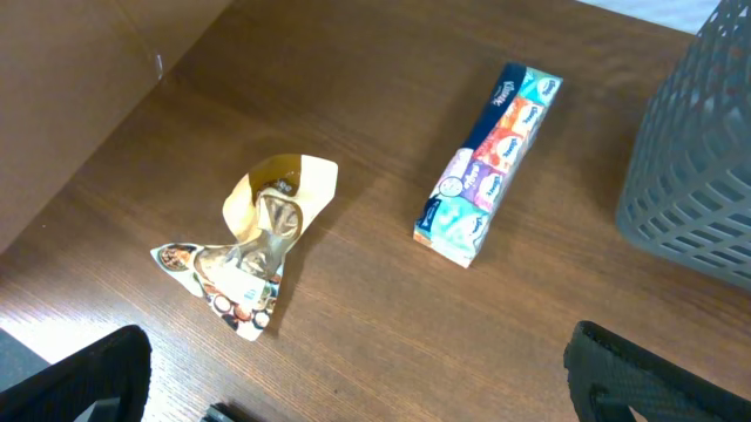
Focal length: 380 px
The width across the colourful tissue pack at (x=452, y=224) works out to 0.065 m.
